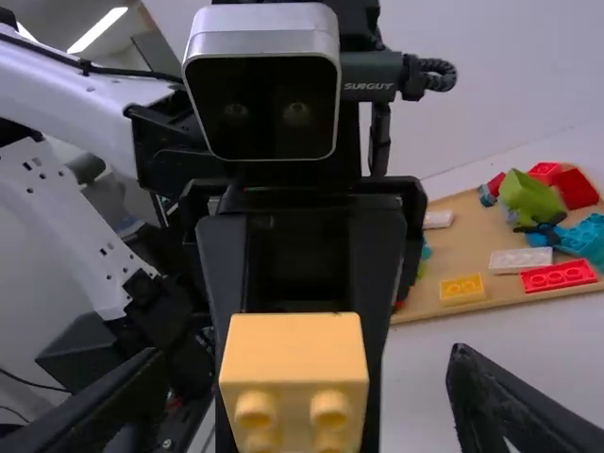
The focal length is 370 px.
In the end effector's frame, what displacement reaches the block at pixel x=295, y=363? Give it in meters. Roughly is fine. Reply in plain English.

It needs 0.00 metres to the left, 0.01 metres up and 0.01 metres back.

